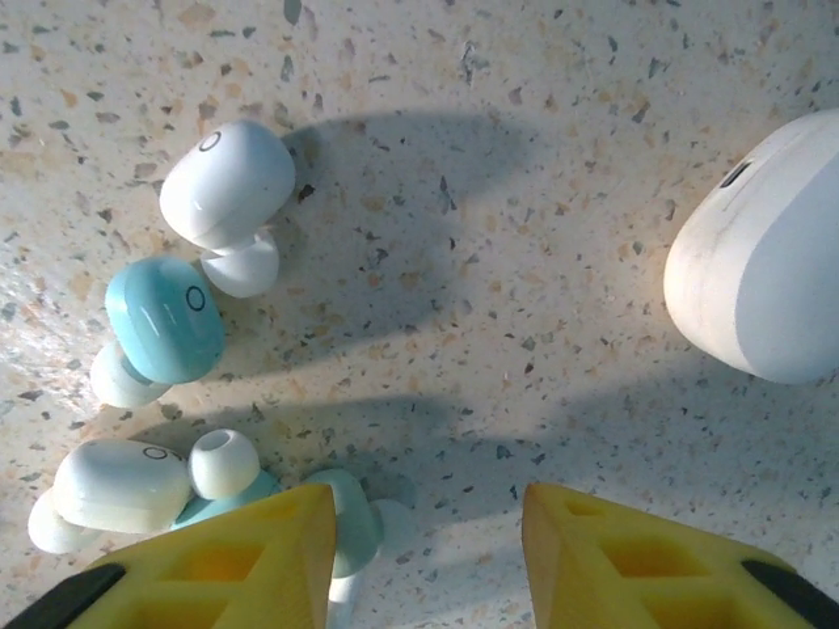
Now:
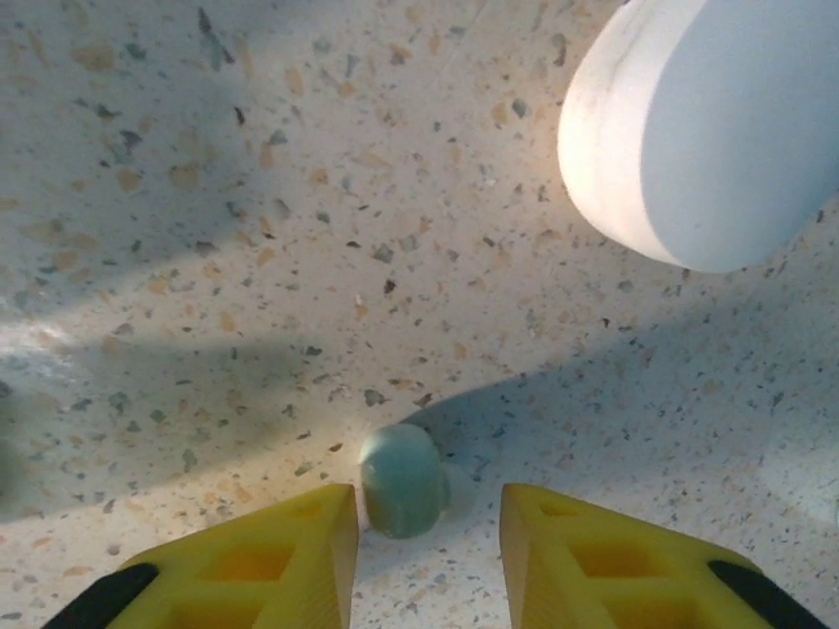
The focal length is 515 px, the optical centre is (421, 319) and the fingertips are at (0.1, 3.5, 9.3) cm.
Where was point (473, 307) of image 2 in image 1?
[586, 389]
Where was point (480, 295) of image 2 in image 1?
[592, 380]
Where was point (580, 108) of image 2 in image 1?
[687, 256]
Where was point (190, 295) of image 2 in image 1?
[393, 362]
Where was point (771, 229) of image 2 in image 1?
[830, 356]
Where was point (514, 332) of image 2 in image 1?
[613, 411]
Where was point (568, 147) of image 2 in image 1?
[673, 280]
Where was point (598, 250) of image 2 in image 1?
[683, 354]
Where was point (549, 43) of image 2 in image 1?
[664, 205]
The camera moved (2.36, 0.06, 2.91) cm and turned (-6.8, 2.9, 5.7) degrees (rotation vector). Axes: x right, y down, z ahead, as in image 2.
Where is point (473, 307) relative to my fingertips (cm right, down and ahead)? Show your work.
In image 1: (586, 389)
Lens distortion: small
With the camera's turn undone = (586, 389) rotated by (6.8, -2.9, -5.7) degrees = (560, 312)
Disparity in x = 560 - 473 = 87 px
Pixels from centre = 560 - 421 = 139 px
Depth = (focal length · move right - pixels from centre · move ahead) / disparity = (515 · 2.36 - 139 · 2.91) / 87 = (1215.4 - 404.49) / 87 = 810.91 / 87 = 9.3 cm
Right of the camera = (x - centre x) · depth / focal length = (473 - 421) · 9.3 / 515 = 0.9 cm
Down from the camera = (y - centre y) · depth / focal length = (307 - 319) · 9.3 / 515 = -0.2 cm
From the fingertips = (right, down, depth) - fingertips = (0.9, -0.2, 9.3) - (0.1, 3.5, 9.3) = (0.8, -3.7, 0.0) cm
Would closing now pinch that exact spot? no
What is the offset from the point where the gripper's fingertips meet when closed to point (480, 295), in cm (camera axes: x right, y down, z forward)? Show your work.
In image 1: (592, 380)
Lens distortion: small
With the camera's turn undone = (592, 380) rotated by (6.8, -2.9, -5.7) degrees = (565, 303)
Disparity in x = 565 - 480 = 85 px
Pixels from centre = 565 - 421 = 144 px
Depth = (focal length · move right - pixels from centre · move ahead) / disparity = (515 · 2.36 - 144 · 2.91) / 85 = (1215.4 - 419.04) / 85 = 796.36 / 85 = 9.4 cm
Right of the camera = (x - centre x) · depth / focal length = (480 - 421) · 9.4 / 515 = 1.1 cm
Down from the camera = (y - centre y) · depth / focal length = (295 - 319) · 9.4 / 515 = -0.4 cm
From the fingertips = (right, down, depth) - fingertips = (1.1, -0.4, 9.4) - (0.1, 3.5, 9.3) = (1.0, -3.9, 0.1) cm
Would closing now pinch that exact spot? no
